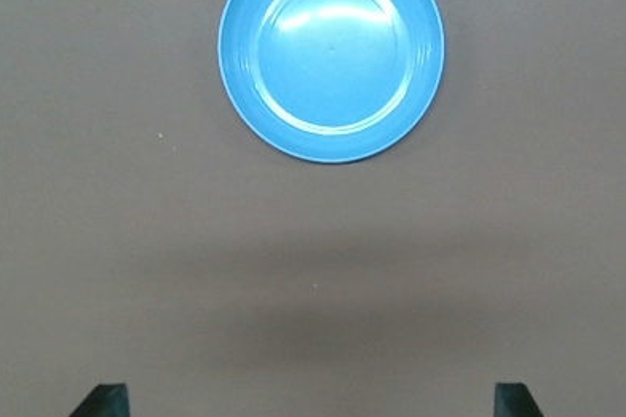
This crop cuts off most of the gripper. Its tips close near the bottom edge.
how far do the fingers have to go forward to get to the blue plate seen at <331, 47>
In inches, please. Number only.
Answer:
15.9
In the picture from the camera on the wrist, what's the up/down difference between the blue plate seen at <331, 47> and the gripper's direction line in inches?
Answer:
up: 5.2
